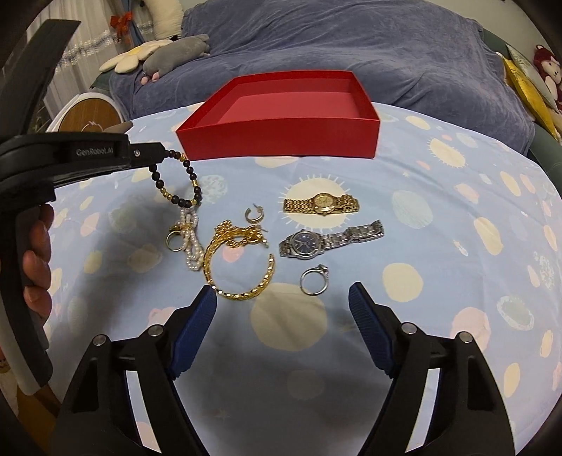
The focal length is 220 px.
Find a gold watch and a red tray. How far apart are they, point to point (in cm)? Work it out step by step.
Gold watch: pixel (325, 203), depth ≈ 19.1 cm
Red tray: pixel (281, 113), depth ≈ 31.9 cm
Difference in the image plane ≈ 17.0 cm
Depth difference = 31.9 − 19.1 = 12.8 cm
Distance = √(difference in the image plane² + depth difference²) = √(17.0² + 12.8²) = 21.3 cm
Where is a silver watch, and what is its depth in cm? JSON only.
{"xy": [305, 244], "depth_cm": 16.6}
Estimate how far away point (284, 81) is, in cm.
35.9
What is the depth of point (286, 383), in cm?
10.9
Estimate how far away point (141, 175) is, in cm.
26.4
